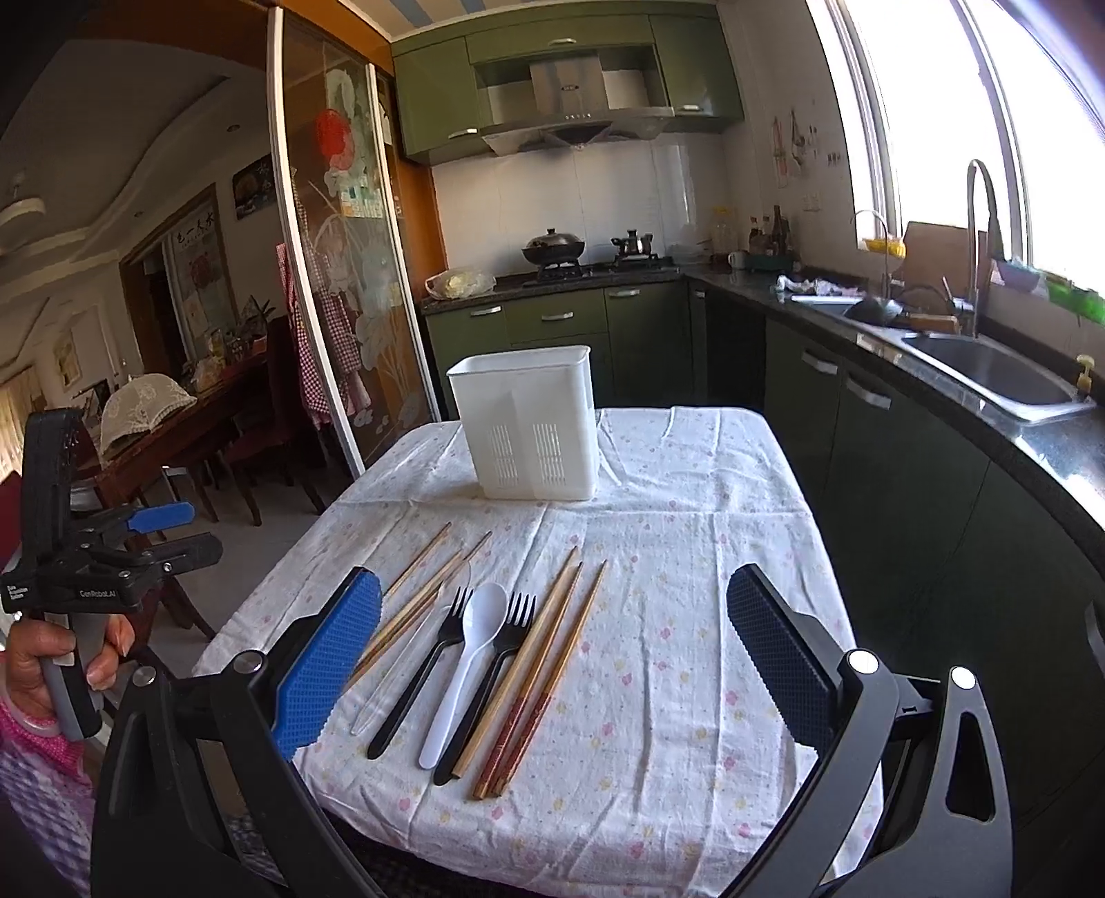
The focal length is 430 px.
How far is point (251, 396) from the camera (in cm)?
187.4
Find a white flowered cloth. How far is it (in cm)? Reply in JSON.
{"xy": [661, 765], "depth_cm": 20.1}
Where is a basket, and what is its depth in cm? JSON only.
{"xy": [527, 403], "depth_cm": 41.9}
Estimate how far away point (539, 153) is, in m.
1.977
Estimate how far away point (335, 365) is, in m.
1.254
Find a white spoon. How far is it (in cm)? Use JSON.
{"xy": [485, 612], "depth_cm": 33.8}
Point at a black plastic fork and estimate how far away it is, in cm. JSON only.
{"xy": [450, 634], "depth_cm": 32.0}
